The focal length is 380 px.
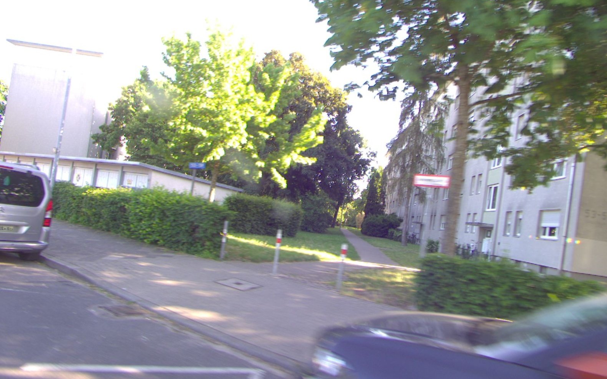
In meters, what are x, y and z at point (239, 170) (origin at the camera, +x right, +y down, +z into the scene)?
(-2.37, -0.65, 14.31)

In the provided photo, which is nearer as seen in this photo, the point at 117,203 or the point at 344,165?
the point at 117,203

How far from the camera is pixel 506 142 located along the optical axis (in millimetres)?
7994

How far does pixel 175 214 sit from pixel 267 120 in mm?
4939

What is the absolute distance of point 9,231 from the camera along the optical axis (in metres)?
6.96

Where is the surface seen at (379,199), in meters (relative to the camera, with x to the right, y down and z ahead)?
(9.86, 1.24, 48.99)

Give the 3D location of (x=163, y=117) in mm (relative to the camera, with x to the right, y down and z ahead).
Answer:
(-4636, -2268, 13113)

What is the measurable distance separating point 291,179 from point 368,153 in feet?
74.5

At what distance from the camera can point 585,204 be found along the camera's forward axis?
47.8ft

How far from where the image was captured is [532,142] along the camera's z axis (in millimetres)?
7599

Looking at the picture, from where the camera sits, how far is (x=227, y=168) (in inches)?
585

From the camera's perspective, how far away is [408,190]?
2793 cm

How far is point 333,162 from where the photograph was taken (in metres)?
34.1

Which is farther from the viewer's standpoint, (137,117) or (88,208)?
(137,117)

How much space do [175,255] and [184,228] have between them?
0.68m

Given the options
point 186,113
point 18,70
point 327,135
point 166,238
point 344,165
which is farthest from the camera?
point 18,70

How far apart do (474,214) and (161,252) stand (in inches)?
887

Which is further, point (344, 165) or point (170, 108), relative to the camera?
point (344, 165)

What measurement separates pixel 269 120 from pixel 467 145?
7.66 metres

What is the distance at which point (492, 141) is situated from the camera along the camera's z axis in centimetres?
838

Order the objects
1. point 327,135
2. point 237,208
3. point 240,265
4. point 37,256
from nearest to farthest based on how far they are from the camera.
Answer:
point 37,256 → point 240,265 → point 237,208 → point 327,135

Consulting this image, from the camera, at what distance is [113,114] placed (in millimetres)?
43305

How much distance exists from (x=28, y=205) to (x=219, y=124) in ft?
18.9
